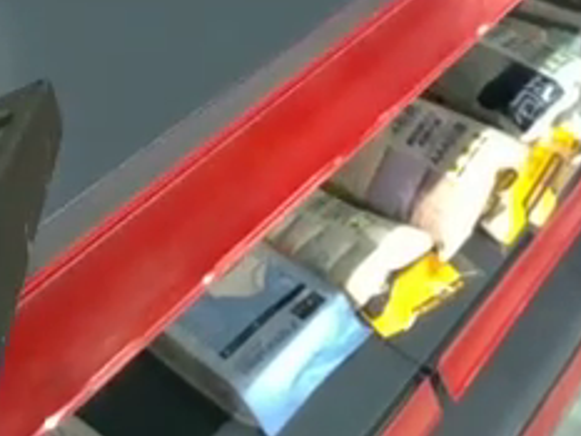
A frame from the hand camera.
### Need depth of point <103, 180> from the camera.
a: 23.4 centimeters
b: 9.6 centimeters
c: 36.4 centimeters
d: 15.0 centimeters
a

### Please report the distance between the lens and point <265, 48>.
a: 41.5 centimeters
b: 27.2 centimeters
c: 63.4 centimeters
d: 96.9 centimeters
b

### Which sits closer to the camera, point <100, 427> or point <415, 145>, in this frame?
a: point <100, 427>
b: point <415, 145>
a

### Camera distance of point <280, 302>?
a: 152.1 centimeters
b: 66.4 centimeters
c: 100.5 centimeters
b

